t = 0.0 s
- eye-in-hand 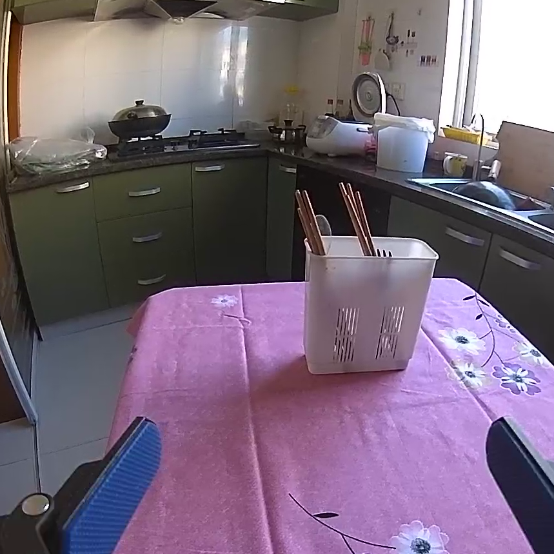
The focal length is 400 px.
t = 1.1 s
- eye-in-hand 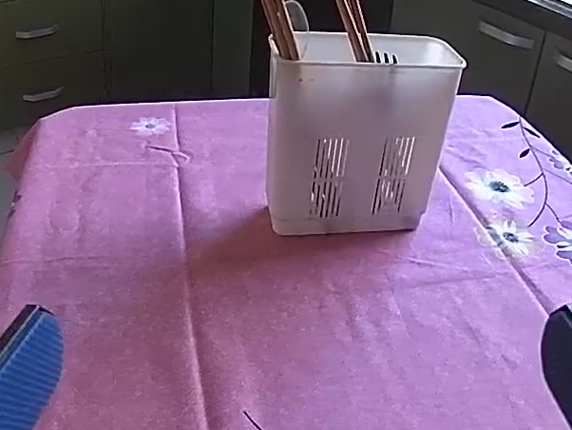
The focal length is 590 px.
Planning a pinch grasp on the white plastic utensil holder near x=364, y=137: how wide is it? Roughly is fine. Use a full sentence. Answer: The real width of the white plastic utensil holder near x=364, y=137 is roughly 139mm.
